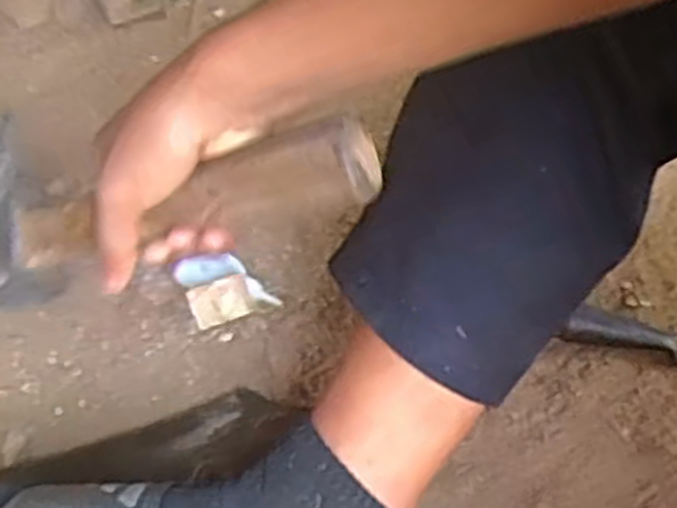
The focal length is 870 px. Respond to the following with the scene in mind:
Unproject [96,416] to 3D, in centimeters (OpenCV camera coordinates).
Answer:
(-16.3, 11.0, 58.6)

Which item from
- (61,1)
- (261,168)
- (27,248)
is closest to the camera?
(261,168)

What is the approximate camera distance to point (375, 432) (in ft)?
1.363

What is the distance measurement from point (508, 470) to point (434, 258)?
197mm

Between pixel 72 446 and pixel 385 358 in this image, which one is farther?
pixel 72 446

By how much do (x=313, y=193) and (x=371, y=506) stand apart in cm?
15.7

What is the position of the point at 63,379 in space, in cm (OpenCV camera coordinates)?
(-19.1, 8.7, 60.1)

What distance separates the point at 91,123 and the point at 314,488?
16.19 inches

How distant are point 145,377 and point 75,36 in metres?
0.313

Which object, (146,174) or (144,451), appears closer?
(146,174)

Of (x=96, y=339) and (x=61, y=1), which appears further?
(x=61, y=1)

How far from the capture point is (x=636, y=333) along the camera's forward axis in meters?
0.580

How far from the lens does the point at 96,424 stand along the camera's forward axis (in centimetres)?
58.3

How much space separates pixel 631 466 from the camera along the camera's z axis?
0.535 metres

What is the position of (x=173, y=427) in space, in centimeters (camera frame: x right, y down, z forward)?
(-11.0, 11.6, 58.0)

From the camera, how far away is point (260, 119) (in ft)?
1.255

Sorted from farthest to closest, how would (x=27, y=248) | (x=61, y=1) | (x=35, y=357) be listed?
(x=61, y=1)
(x=35, y=357)
(x=27, y=248)

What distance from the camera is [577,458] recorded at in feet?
1.778

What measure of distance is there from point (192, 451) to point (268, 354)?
90 millimetres

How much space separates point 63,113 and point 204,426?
0.302 meters

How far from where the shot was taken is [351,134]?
0.357 meters

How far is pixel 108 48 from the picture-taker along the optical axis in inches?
29.08

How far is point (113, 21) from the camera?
743 millimetres
